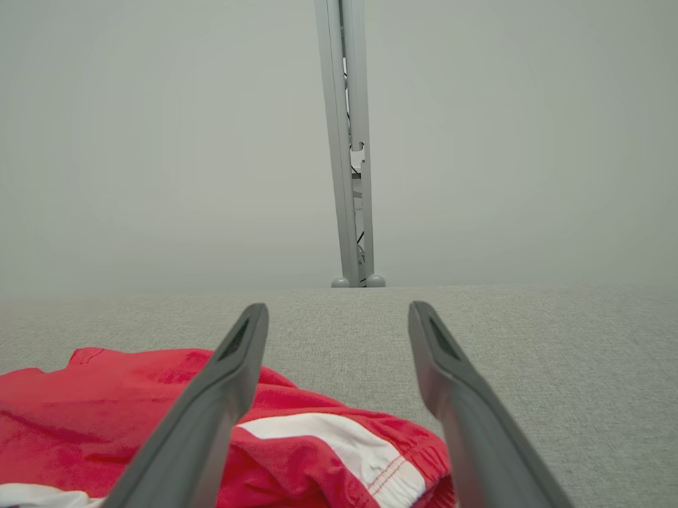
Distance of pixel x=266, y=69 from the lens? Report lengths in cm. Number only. 59.4
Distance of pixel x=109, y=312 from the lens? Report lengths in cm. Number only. 41.3
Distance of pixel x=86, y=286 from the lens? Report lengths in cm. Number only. 80.2
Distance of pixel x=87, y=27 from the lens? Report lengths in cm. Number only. 59.3
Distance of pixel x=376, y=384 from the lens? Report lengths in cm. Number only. 25.3
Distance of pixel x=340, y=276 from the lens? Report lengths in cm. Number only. 73.3
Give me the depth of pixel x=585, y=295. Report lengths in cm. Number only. 36.9
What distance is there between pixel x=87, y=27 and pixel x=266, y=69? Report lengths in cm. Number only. 31.5
